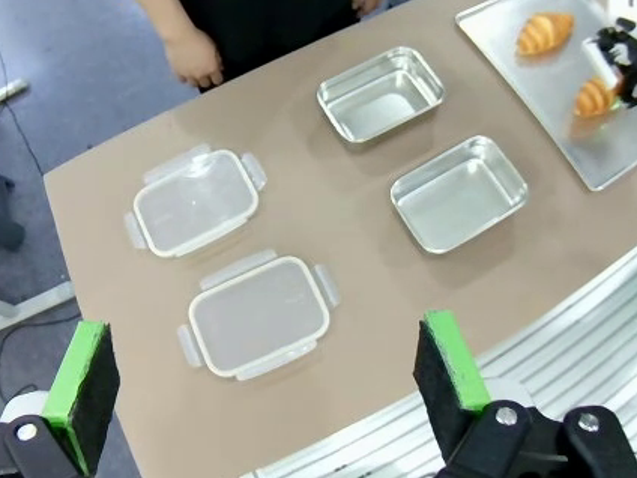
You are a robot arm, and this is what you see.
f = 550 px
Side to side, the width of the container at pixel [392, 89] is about 117 millimetres.
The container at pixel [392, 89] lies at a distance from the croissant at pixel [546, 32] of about 303 millimetres.
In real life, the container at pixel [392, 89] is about 187 millimetres long.
